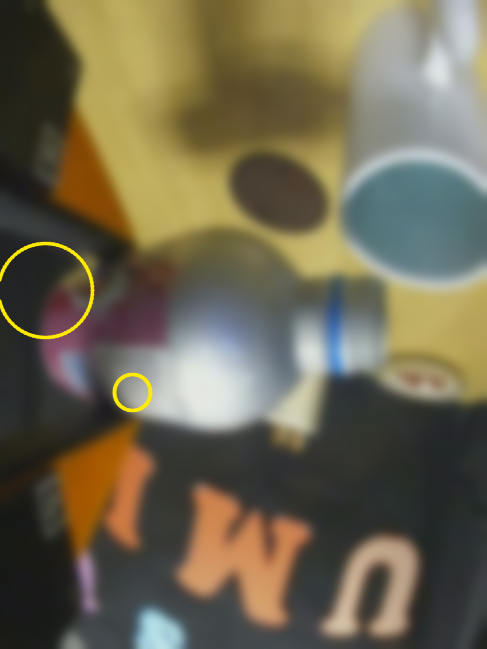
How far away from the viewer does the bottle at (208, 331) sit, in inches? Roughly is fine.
4 inches
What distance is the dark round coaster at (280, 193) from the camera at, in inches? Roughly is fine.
11 inches
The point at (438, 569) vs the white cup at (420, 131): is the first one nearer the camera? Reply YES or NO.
NO
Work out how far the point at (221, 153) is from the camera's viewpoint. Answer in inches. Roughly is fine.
10 inches
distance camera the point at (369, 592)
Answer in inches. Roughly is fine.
26 inches
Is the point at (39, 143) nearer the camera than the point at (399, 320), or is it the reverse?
the point at (39, 143)
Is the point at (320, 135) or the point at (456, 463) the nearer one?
the point at (320, 135)
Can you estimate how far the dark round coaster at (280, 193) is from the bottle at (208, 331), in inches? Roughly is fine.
8 inches
